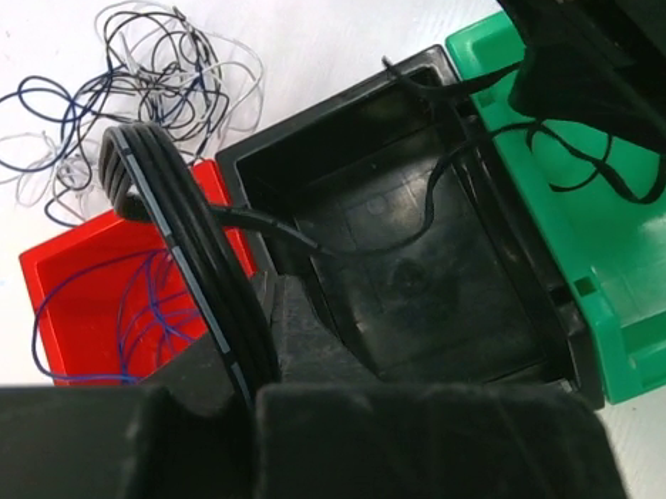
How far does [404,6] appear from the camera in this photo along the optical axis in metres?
0.338

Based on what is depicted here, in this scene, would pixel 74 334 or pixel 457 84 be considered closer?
pixel 457 84

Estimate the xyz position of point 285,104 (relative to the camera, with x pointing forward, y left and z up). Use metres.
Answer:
(0.347, 0.030, 0.092)

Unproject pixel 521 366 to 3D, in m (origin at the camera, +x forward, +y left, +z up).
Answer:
(0.302, -0.099, -0.061)

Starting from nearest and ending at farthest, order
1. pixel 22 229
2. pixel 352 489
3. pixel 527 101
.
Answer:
1. pixel 352 489
2. pixel 527 101
3. pixel 22 229

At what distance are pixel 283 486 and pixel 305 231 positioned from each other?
0.304 meters

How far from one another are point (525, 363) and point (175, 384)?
0.261 meters

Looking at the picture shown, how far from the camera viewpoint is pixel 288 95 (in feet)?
1.139

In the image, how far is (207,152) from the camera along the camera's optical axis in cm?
35.4

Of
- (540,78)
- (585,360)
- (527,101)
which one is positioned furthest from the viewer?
(585,360)

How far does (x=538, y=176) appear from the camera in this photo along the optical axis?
0.782 ft

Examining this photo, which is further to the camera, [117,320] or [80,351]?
[117,320]

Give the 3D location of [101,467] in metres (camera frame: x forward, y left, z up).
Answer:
(0.031, 0.013, -0.012)

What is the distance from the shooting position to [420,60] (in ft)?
0.826

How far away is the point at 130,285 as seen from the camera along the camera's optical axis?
33.7 centimetres

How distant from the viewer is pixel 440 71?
24.9 centimetres

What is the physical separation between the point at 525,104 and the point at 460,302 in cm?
12.5

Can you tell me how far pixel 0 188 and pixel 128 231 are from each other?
0.166 metres

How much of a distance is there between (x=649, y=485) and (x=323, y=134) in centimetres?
23.6

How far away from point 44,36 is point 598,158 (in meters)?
0.382

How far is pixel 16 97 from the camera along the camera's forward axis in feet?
1.281

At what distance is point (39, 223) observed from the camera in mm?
374
